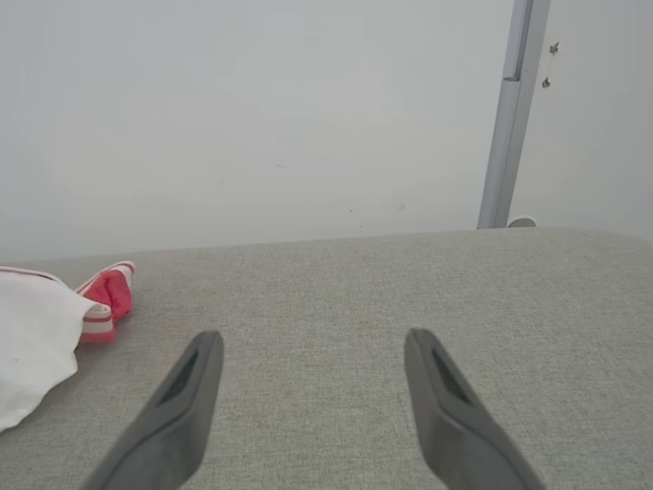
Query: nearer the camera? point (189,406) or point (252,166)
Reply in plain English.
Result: Point (189,406), I think.
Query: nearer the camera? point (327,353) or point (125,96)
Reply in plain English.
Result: Point (327,353), I think.
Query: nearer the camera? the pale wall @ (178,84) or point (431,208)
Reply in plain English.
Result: The pale wall @ (178,84), I think.
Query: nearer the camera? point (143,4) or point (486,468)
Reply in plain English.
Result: Point (486,468), I think.
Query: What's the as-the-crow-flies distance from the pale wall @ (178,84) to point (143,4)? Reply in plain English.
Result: They're about 82 mm apart.
